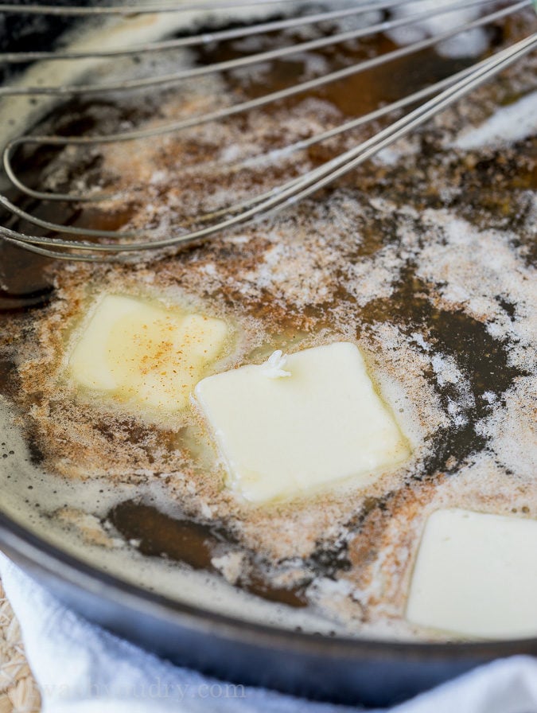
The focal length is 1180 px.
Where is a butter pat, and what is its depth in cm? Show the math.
Position in the image: (300, 423)
Edge pixels: (208, 418), (397, 426)
Apparent size = √((397 - 208)² + (426 - 418)²) = 189 px
Actual size ≈ 3.6 cm
Distance = focal length · actual size / apparent size = 1180 · 3.6 / 189 = 22.5 cm
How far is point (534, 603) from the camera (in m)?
0.204
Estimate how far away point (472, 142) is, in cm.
29.5
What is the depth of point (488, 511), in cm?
21.8
